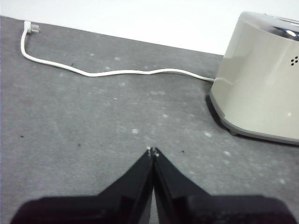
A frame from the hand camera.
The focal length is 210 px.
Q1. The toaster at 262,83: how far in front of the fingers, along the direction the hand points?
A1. 0.184 metres

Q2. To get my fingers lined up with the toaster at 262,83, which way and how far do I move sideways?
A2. Right: 0.155 metres

